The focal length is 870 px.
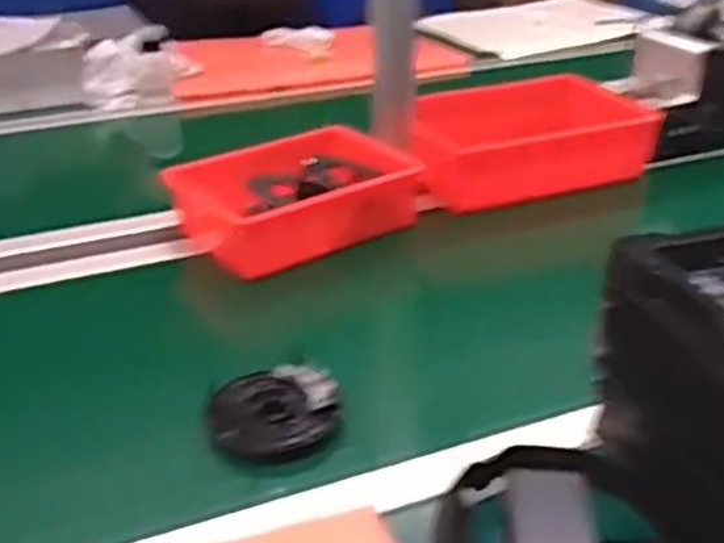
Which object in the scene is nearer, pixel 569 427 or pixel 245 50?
pixel 569 427

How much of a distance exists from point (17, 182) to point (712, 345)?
115.7cm

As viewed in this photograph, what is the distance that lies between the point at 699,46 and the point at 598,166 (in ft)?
0.723

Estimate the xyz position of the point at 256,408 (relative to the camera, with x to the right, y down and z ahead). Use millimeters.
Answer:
(-83, 108, 692)

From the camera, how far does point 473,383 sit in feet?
3.592

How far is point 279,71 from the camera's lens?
156.8 cm

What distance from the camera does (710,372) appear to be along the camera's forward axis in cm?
52.3

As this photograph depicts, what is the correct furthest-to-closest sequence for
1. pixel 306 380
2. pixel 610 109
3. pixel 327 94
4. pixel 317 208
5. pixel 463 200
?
pixel 327 94
pixel 610 109
pixel 463 200
pixel 317 208
pixel 306 380

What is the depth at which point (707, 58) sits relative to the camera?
3.660 ft

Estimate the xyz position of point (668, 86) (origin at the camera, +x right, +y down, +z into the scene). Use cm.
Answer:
(40.1, -24.3, 113.8)

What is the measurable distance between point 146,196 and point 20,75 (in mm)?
267

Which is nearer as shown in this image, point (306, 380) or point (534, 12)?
point (306, 380)

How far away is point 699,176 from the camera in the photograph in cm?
119.0

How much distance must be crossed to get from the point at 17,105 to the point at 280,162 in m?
0.607

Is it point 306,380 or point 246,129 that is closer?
point 306,380

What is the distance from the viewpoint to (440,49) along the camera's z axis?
63.68 inches

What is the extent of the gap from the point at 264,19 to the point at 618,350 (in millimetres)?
1365

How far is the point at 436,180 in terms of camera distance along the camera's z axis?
1.015 meters

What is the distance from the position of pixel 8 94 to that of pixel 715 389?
3.993 ft

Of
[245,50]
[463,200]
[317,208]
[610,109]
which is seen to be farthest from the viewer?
[245,50]

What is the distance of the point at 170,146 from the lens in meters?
1.453

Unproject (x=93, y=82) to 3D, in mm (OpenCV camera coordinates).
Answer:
(-421, -297, 1381)

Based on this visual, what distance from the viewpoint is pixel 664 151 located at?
3.776 ft
